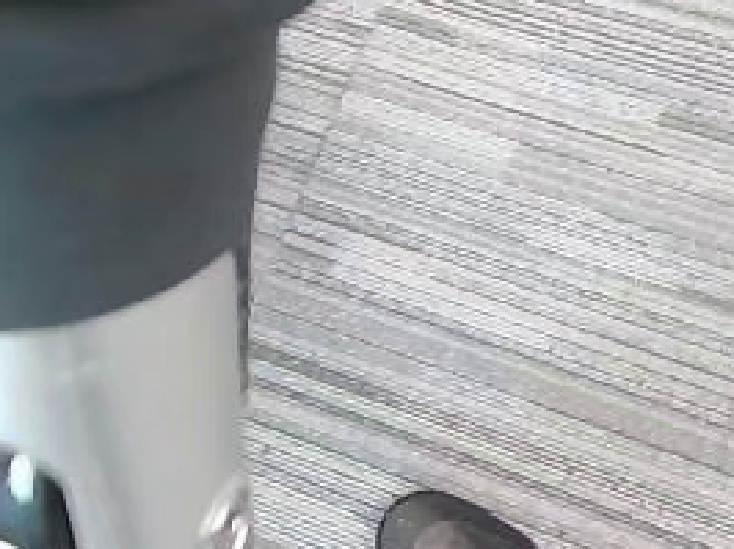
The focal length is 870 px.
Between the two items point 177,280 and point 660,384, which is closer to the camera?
point 177,280

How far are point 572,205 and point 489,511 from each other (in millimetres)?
187

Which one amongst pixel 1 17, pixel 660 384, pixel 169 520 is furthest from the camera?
pixel 660 384

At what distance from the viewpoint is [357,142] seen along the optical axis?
56.4 centimetres

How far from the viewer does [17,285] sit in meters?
0.06

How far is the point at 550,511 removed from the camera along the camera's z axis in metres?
0.50

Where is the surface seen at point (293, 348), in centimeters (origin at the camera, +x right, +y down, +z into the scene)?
(-4.4, 4.5, 54.6)

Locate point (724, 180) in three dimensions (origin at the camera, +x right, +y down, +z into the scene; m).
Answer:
(0.218, -0.057, 0.519)

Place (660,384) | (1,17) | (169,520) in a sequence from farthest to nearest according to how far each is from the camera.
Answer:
(660,384)
(169,520)
(1,17)

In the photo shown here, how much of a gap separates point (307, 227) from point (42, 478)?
0.49m

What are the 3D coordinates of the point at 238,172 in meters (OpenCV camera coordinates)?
(-0.010, -0.008, 0.068)

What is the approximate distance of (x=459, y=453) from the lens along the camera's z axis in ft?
1.70

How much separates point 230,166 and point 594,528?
1.565 ft

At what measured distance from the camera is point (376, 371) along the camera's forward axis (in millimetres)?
535

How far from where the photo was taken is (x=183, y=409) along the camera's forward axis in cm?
7.7

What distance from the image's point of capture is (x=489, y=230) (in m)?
0.54

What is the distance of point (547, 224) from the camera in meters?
0.53

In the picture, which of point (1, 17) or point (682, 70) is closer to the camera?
point (1, 17)

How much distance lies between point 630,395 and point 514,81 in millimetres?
209

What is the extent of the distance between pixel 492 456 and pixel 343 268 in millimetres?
144

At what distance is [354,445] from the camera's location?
0.53 m

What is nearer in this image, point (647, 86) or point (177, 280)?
point (177, 280)

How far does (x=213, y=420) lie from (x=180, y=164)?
0.088 ft
